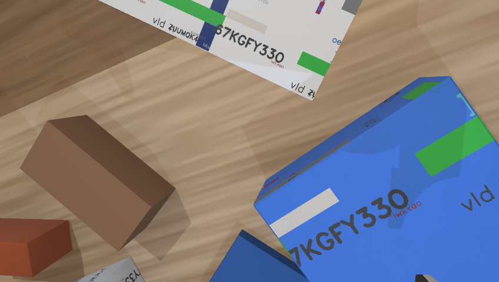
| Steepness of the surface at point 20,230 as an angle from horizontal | 90° |
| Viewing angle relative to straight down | 15° |
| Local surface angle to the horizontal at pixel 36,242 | 90° |
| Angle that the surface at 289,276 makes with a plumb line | 90° |
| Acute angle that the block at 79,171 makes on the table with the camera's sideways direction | 38° |
